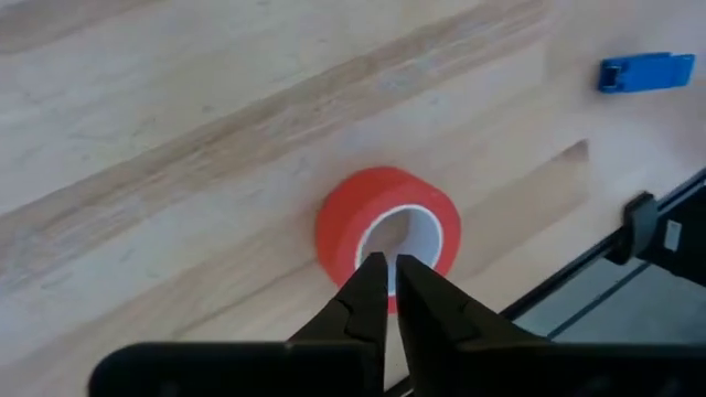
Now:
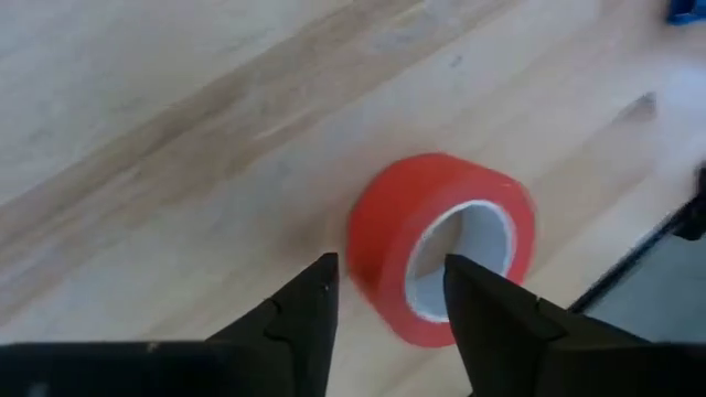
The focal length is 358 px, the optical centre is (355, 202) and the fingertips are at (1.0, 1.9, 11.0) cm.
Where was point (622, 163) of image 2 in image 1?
[559, 193]
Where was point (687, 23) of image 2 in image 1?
[614, 93]
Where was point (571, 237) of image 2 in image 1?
[511, 248]
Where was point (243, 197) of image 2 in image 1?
[272, 180]
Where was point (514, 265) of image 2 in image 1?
[441, 258]
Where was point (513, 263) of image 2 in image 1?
[440, 256]
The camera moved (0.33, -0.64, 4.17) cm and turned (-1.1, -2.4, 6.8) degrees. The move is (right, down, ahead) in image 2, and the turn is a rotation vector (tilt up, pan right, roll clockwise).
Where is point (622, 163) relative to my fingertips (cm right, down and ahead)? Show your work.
In image 1: (559, 193)
Lens distortion: small
With the camera's turn undone = (559, 193) rotated by (1.1, 2.4, -6.8) degrees = (577, 160)
Shift in x = 577 - 622 = -45 px
Pixels from centre = 577 - 355 = 222 px
Depth = (focal length * move right - pixels from centre * move ahead) / shift = (358 * 0.33 - 222 * 4.17) / (-45) = (118.14 - 925.74) / (-45) = -807.6 / (-45) = 17.9 cm
Right of the camera ≈ 13.5 cm
Down from the camera ≈ -2.0 cm
From the fingertips = (right, down, depth) - fingertips = (13.5, -2.0, 17.9) - (1.0, 1.9, 11.0) = (12.5, -3.9, 6.9) cm
If I closed now, would that point be between the fingertips? no
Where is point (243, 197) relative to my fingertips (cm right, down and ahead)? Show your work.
In image 1: (272, 180)
Lens distortion: small
With the camera's turn undone = (272, 180) rotated by (1.1, 2.4, -6.8) degrees = (285, 182)
Shift in x = 285 - 243 = 42 px
Pixels from centre = 285 - 355 = -70 px
Depth = (focal length * move right - pixels from centre * move ahead) / shift = (358 * 0.33 - (-70) * 4.17) / 42 = (118.14 - (-291.9)) / 42 = 410.04 / 42 = 9.8 cm
Right of the camera = (x - centre x) * depth / focal length = (243 - 355) * 9.8 / 358 = -3.1 cm
Down from the camera = (y - centre y) * depth / focal length = (197 - 202) * 9.8 / 358 = -0.1 cm
From the fingertips = (right, down, depth) - fingertips = (-3.1, -0.1, 9.8) - (1.0, 1.9, 11.0) = (-4.1, -2.0, -1.2) cm
If I closed now, would that point be between the fingertips? no
